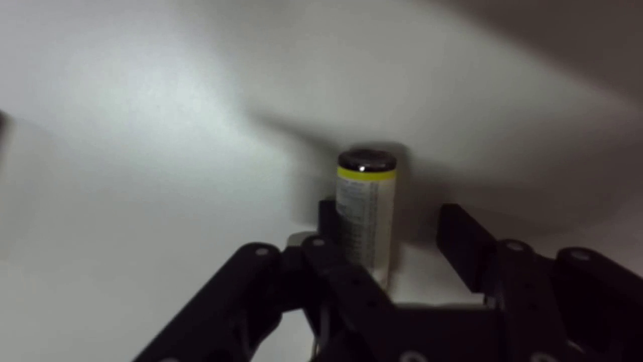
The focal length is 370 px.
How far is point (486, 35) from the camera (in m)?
0.14
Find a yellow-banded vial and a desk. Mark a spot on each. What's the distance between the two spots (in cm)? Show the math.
Yellow-banded vial: pixel (365, 215), depth ~ 14.7 cm
Desk: pixel (125, 201), depth ~ 17.7 cm
Offset in the image plane ~ 11.2 cm
Depth offset = 17.7 - 14.7 = 3.0 cm
Total distance = sqrt(offset in the image plane**2 + depth offset**2) = sqrt(11.2**2 + 3.0**2) = 11.6 cm
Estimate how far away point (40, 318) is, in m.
0.20
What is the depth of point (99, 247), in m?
0.19
